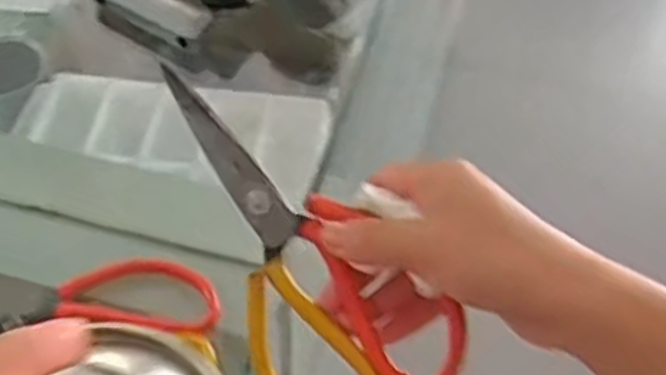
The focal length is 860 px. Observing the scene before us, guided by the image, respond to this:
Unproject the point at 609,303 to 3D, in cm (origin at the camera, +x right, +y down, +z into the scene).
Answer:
(10.1, 4.3, 31.0)

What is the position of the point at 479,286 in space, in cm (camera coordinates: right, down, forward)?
(5.8, 3.9, 33.7)

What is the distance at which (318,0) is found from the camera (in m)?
0.58

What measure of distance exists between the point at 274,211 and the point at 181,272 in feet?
0.38

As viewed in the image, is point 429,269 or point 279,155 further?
point 279,155

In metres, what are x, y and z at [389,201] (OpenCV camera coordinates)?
(0.024, 0.006, 0.371)

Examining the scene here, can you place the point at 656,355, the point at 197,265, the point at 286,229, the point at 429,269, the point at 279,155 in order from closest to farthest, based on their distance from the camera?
the point at 656,355 < the point at 429,269 < the point at 286,229 < the point at 197,265 < the point at 279,155

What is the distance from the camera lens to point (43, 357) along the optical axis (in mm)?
174

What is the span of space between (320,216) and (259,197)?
32 mm

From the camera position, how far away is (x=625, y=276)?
314 millimetres

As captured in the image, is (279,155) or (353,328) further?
(279,155)

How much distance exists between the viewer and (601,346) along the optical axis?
31.9 centimetres

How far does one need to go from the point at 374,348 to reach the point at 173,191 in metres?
0.20

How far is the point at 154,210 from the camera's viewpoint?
0.52 m

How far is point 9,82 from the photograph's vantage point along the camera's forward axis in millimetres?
868

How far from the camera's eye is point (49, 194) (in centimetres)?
51.7

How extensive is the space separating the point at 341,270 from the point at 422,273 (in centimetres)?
4.4

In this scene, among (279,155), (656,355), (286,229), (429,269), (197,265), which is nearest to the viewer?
(656,355)

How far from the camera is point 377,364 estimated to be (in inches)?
14.80

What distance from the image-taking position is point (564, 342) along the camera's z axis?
33.1 centimetres

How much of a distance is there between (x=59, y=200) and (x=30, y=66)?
41.0cm

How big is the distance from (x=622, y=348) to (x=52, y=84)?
0.57m

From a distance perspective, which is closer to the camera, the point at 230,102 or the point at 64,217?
the point at 64,217
